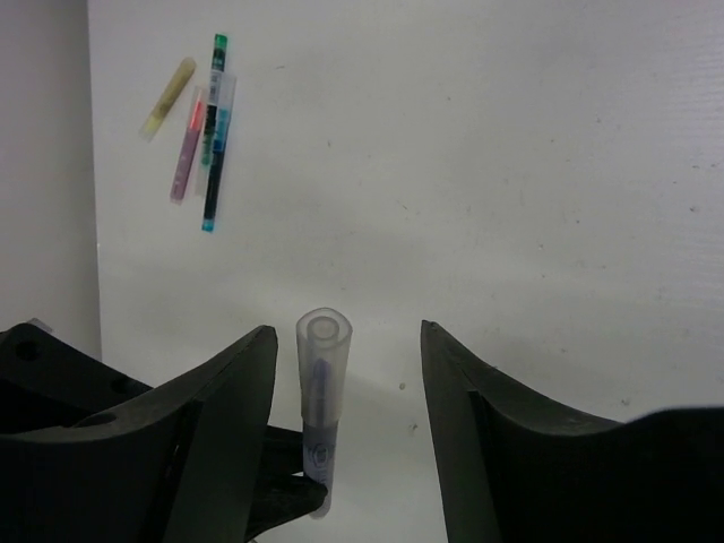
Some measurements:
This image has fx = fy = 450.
- Any idea how far the spot at pixel (578, 118) is from the spot at pixel (611, 293) (centimeters)?
- 8.3 cm
- Any idea how far the spot at pixel (505, 164) is from the spot at pixel (527, 94) (centimeters)?
- 3.5 cm
- Any idea how far the spot at pixel (490, 270) is from the spot at pixel (174, 251) (centimeters)?
- 35.4 cm
